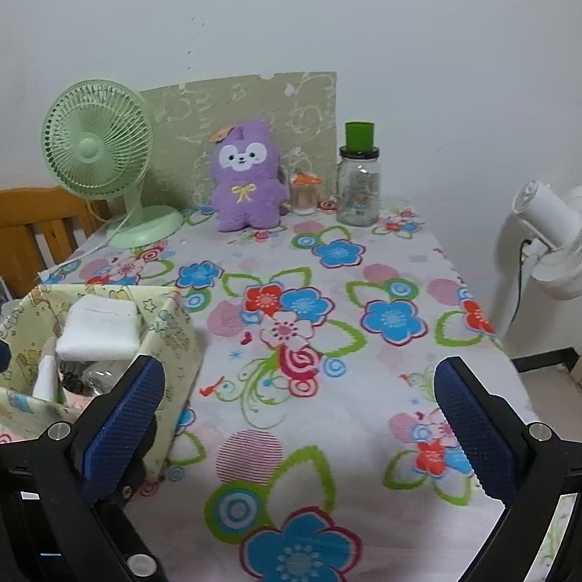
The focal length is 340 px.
Thinking about the actual objects, which is larger, the purple plush toy or the white towel at pixel (102, 328)? Answer: purple plush toy
is the green desk fan at pixel (98, 132) down or up from the white towel at pixel (102, 328) in the frame Answer: up
The white fan at pixel (579, 231) is fixed in place; which horizontal direction should the green desk fan at pixel (98, 132) be shifted to reach it? Answer: right
Going from the white towel at pixel (102, 328) to the purple plush toy at pixel (251, 191), what are the camera-frame left/right, up/down and forward/back distances? Answer in inches. Count left and up and forward as positive. Answer: [-3, 7, 14]
If the white towel at pixel (102, 328) is the reference, is the green desk fan at pixel (98, 132) farther from the camera or closer? Answer: farther
Which way, closer to the camera or farther from it, must the white towel at pixel (102, 328) be carried to arrive at the white fan at pixel (579, 231)? Answer: farther
Ignoring left and right, is the white fan at pixel (579, 231) up or down from the green desk fan at pixel (98, 132) in the picture? Answer: down
